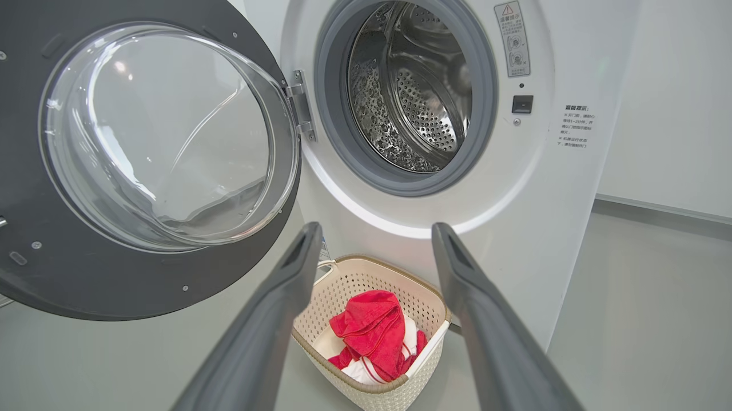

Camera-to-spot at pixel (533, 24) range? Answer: 29.4 cm.
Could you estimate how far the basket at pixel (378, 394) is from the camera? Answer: That's 41.5 cm.
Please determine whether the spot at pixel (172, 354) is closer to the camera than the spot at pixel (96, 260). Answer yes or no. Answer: No.
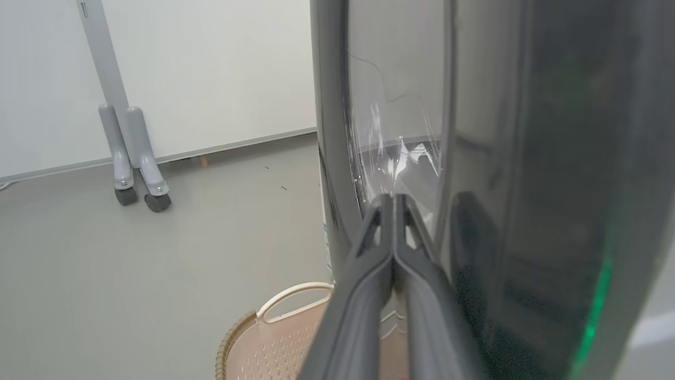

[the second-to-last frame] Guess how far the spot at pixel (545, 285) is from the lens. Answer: Around 42.4 cm.
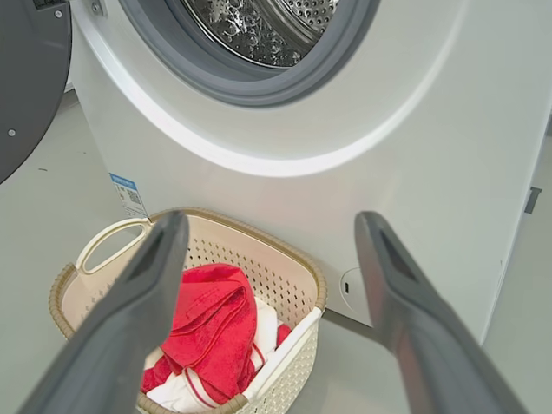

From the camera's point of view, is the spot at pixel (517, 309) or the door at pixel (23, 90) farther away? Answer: The spot at pixel (517, 309), it's more distant.
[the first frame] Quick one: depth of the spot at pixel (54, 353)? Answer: That's 71.3 cm.
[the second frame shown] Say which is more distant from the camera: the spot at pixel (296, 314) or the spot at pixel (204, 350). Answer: The spot at pixel (204, 350).
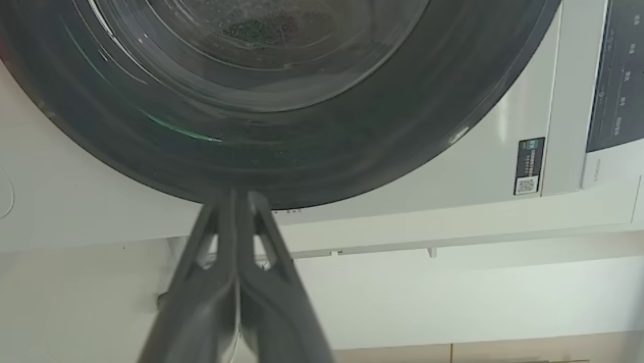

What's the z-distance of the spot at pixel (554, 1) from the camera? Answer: The depth is 41.6 cm.
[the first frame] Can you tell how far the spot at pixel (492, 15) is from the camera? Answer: I'd say 31.6 cm.
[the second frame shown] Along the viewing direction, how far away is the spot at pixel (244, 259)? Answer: About 84.3 cm from the camera.
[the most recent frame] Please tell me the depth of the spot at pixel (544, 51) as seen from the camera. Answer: The depth is 49.1 cm.
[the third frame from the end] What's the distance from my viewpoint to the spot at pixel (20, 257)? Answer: Estimated at 90.7 cm.
